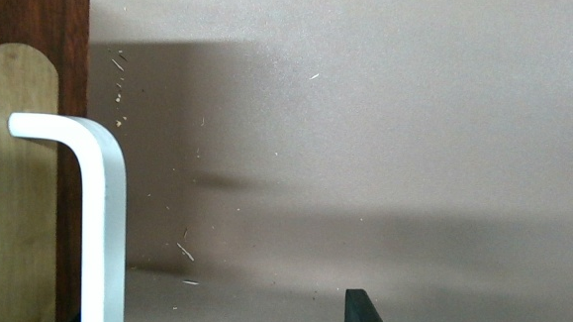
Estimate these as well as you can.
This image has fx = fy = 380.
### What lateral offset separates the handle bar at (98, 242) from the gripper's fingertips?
Left by 3.6cm.

